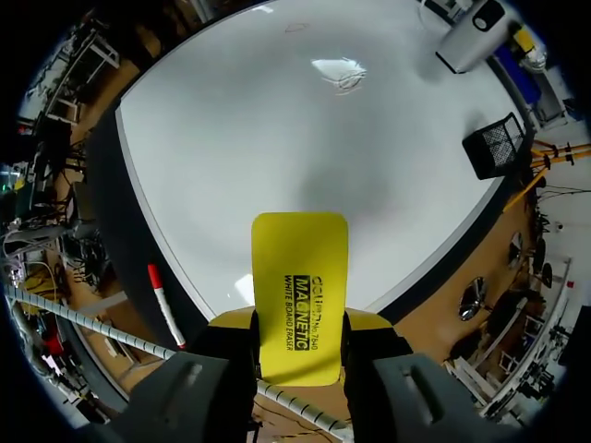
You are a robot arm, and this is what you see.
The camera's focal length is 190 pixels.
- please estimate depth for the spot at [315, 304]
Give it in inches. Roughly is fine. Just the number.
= 3
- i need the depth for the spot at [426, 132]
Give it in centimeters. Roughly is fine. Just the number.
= 21
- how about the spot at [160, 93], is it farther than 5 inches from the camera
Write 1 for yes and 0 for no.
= 1
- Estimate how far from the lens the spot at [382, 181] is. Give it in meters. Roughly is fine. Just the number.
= 0.21
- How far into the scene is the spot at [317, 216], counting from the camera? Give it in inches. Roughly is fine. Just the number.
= 4
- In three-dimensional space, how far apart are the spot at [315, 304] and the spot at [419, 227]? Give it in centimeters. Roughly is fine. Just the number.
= 20
